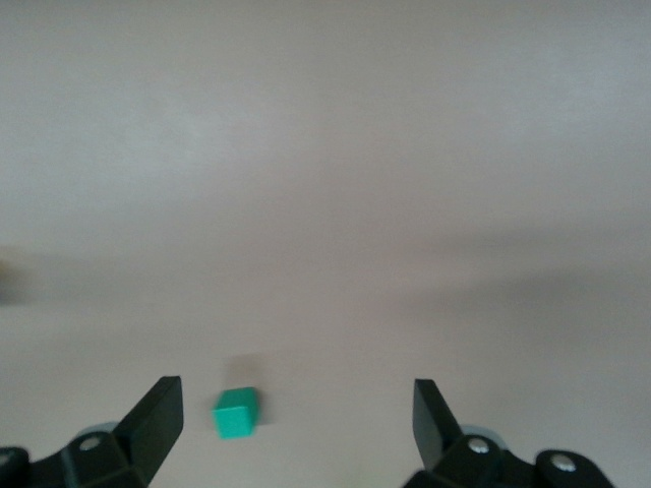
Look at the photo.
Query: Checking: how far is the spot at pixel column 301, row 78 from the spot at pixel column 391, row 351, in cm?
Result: ~39.5 centimeters
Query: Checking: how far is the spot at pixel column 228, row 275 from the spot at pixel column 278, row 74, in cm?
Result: ~27.7 centimeters
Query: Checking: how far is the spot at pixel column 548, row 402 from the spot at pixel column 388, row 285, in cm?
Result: ~30.4 centimeters
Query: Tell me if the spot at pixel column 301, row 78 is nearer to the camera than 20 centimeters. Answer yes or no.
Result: No
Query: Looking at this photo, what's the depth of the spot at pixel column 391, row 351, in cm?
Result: ~57.3 centimeters
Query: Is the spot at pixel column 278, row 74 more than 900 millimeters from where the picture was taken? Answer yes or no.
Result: No
